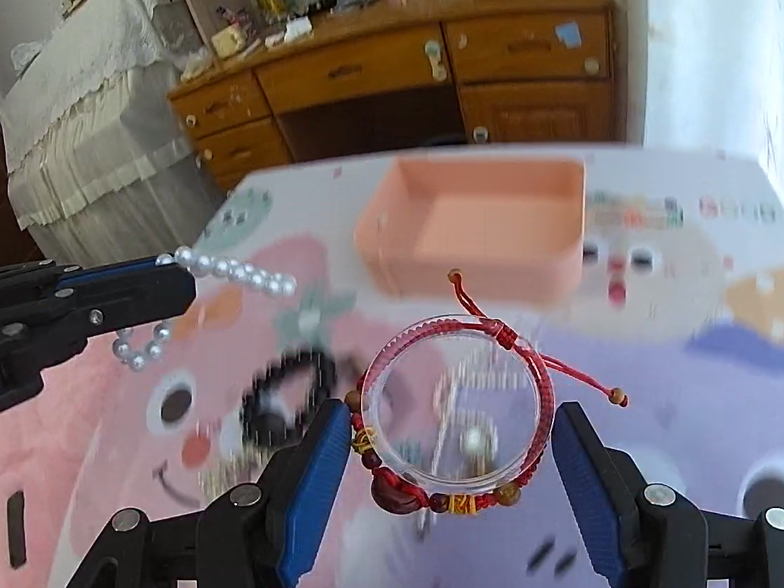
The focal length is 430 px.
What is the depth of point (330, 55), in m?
0.84
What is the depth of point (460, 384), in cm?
27.8
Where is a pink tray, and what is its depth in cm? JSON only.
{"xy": [503, 221], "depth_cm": 37.9}
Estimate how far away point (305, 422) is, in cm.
29.1
